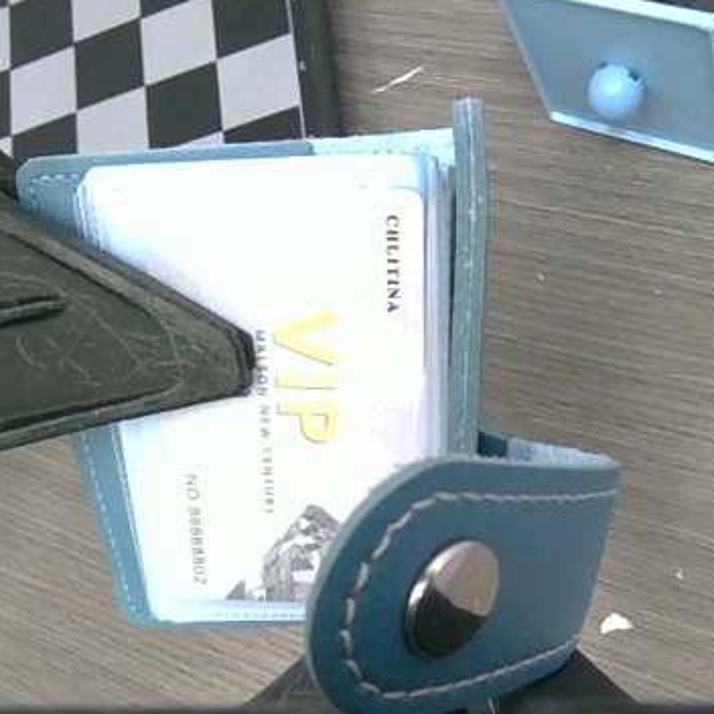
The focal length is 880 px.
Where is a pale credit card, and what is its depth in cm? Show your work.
Position in the image: (287, 240)
Endpoints: (252, 160), (277, 602)
Apparent size = sqrt((277 - 252)**2 + (602 - 160)**2) = 443 px
Physical size ~ 9.0 cm
Depth = focal length * physical size / apparent size = 880 * 9.0 / 443 = 17.9 cm
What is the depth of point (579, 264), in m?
0.33
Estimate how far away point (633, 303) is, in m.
0.32
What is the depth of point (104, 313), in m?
0.16
